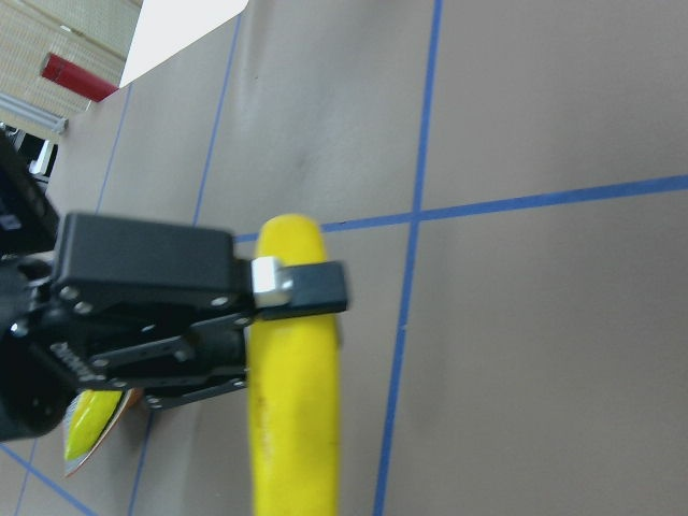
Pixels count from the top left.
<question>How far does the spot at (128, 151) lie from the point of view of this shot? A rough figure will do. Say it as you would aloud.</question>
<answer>one thousand eight millimetres</answer>
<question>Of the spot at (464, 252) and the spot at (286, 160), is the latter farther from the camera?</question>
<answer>yes</answer>
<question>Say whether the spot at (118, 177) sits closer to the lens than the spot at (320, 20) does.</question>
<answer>no</answer>
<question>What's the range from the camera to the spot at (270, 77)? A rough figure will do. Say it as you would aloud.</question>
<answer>seven hundred five millimetres</answer>
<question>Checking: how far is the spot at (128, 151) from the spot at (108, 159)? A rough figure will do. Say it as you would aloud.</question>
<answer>ninety-nine millimetres</answer>
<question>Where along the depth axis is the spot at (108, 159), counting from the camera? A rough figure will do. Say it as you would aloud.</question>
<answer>one thousand seventy-four millimetres</answer>
